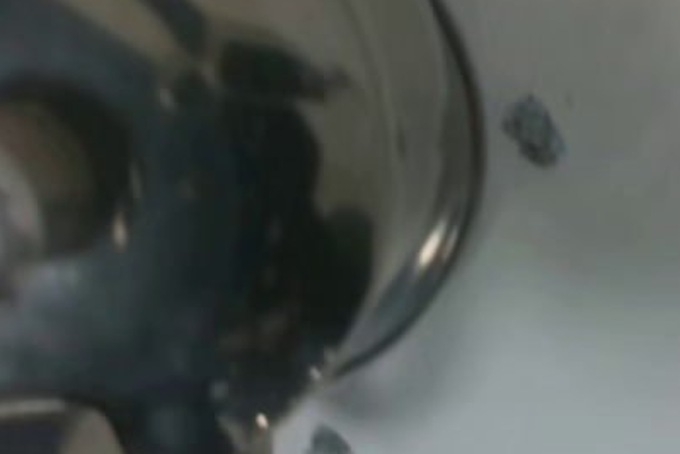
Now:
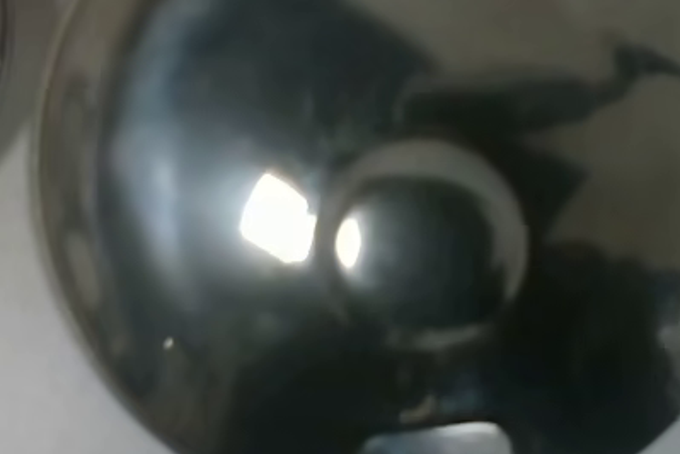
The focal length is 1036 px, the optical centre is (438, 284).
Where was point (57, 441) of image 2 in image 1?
out of view
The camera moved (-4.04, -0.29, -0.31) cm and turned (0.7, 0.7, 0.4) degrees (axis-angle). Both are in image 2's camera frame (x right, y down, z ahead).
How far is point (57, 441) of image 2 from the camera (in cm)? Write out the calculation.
Same point in image 1: out of view, so can't triangulate
Estimated depth ≈ 21.3 cm
